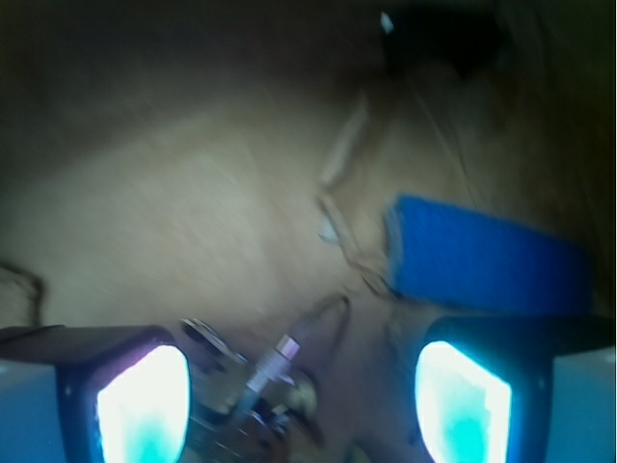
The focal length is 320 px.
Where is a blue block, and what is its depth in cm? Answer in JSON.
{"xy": [481, 259], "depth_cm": 8.9}
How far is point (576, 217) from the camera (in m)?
0.10
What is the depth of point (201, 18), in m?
0.09
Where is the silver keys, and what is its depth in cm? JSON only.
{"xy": [254, 395], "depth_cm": 9.8}
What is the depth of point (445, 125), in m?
0.11
